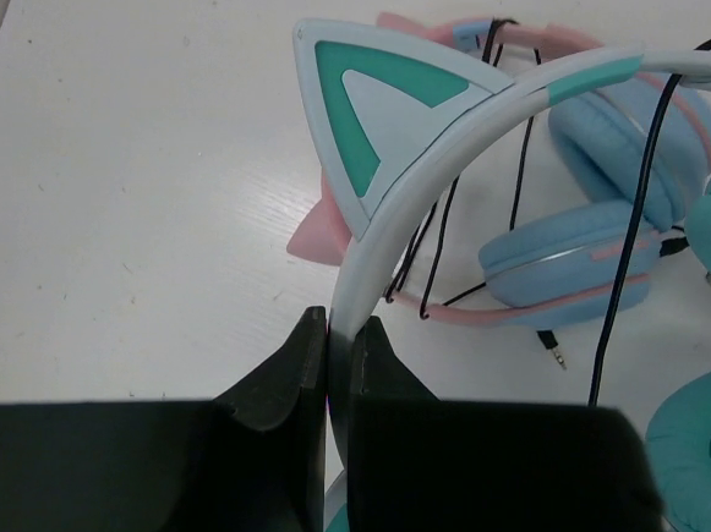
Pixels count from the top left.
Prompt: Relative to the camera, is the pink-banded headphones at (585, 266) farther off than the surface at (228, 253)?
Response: No

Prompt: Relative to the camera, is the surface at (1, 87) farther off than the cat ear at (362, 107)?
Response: Yes

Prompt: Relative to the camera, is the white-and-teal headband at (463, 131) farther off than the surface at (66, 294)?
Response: No

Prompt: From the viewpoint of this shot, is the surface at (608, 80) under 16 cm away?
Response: Yes

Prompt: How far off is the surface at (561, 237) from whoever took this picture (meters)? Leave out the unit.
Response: 0.22

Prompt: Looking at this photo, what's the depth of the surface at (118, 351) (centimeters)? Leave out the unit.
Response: 35

